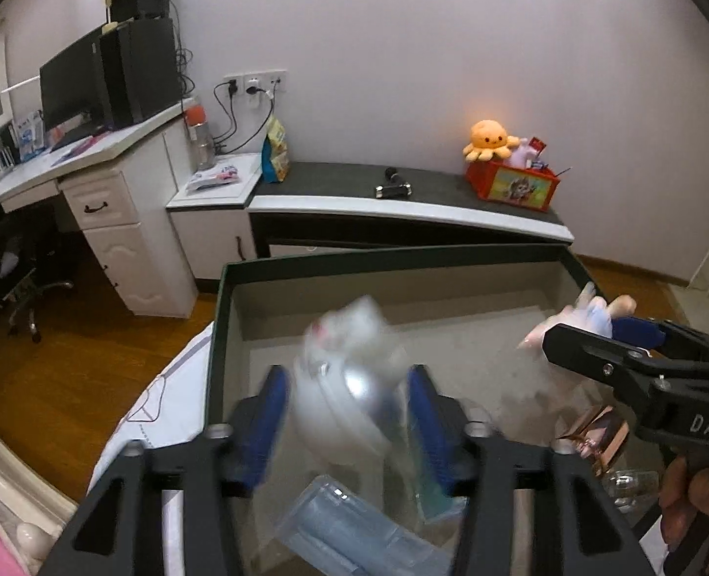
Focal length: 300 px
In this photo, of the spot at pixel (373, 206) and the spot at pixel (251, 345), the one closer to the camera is the spot at pixel (251, 345).
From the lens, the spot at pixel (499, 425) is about 169 mm away.
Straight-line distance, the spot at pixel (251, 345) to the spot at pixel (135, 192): 809 mm.
